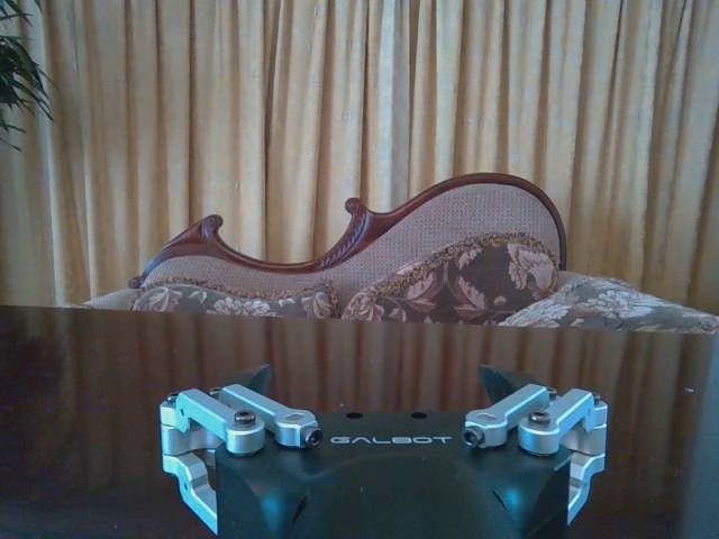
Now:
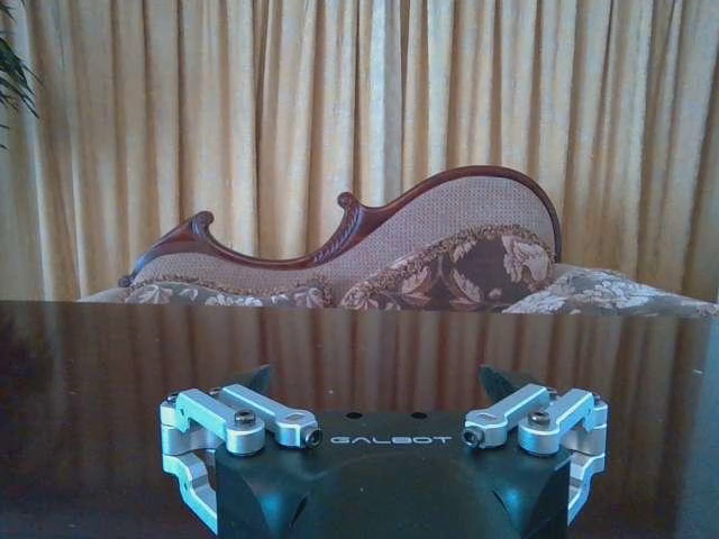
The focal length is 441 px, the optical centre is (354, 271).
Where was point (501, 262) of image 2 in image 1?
[506, 269]
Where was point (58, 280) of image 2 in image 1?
[69, 279]
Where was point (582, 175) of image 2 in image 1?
[589, 183]
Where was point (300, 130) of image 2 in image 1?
[309, 135]
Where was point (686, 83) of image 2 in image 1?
[695, 92]
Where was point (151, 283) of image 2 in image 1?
[160, 285]
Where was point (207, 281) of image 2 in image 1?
[215, 284]
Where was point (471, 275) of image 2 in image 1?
[476, 282]
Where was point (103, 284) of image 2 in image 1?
[113, 285]
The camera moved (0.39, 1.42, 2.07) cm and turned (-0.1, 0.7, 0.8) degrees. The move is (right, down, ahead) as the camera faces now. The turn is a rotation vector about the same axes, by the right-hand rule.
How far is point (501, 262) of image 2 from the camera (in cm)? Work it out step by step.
In image 1: (506, 269)
Lens distortion: small
Corrected for the turn = (506, 269) rotated by (0.1, -0.7, -0.8) degrees = (500, 266)
Shift in y = 266 − 262 = 4 px, too small to triangulate
Depth by eye ≈ 139.5 cm
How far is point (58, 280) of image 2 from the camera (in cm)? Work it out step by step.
In image 1: (69, 279)
Lens distortion: small
Corrected for the turn = (69, 279) rotated by (0.1, -0.7, -0.8) degrees = (61, 282)
Shift in x = 61 − 58 = 3 px, too small to triangulate
Depth by eye ≈ 229.2 cm
